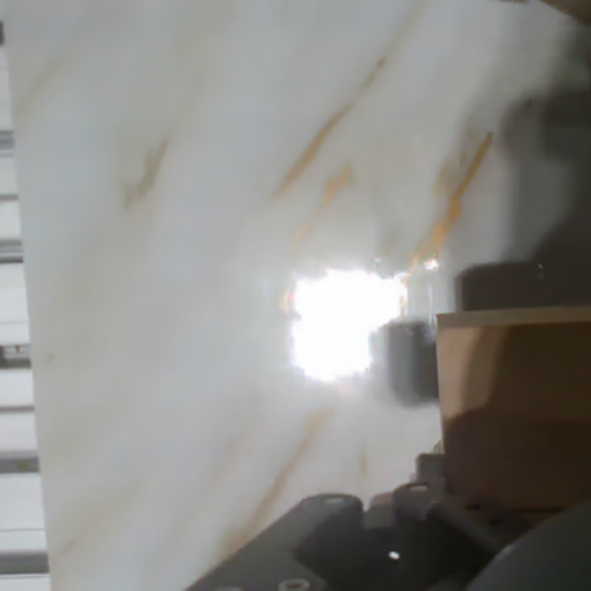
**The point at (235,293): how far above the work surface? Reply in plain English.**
Measured up from the work surface, the point at (235,293) is at 0.000 meters.

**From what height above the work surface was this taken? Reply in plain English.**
The lens's height over the work surface is 0.308 meters.

